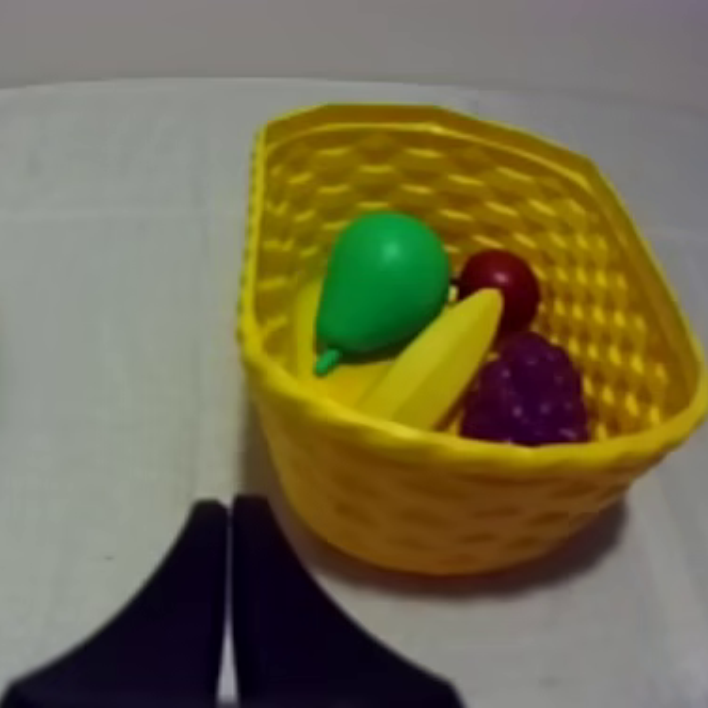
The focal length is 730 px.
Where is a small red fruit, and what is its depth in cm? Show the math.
Position in the image: (501, 285)
Endpoints: (472, 255), (532, 321)
Span in the image = sqrt((532 - 472)**2 + (321 - 255)**2) = 89 px
Physical span ~ 4.6 cm
Depth = focal length * physical span / span in the image = 730 * 4.6 / 89 = 37.7 cm
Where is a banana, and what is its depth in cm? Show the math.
Position in the image: (434, 358)
Endpoints: (416, 337), (466, 386)
Span in the image = sqrt((466 - 416)**2 + (386 - 337)**2) = 70 px
Physical span ~ 3.3 cm
Depth = focal length * physical span / span in the image = 730 * 3.3 / 70 = 34.4 cm
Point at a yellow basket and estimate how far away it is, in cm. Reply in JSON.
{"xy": [462, 452], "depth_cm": 20.3}
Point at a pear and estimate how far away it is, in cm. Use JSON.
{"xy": [381, 279], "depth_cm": 34.3}
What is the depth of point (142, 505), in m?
0.311
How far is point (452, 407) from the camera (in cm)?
32.8
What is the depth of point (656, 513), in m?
0.308
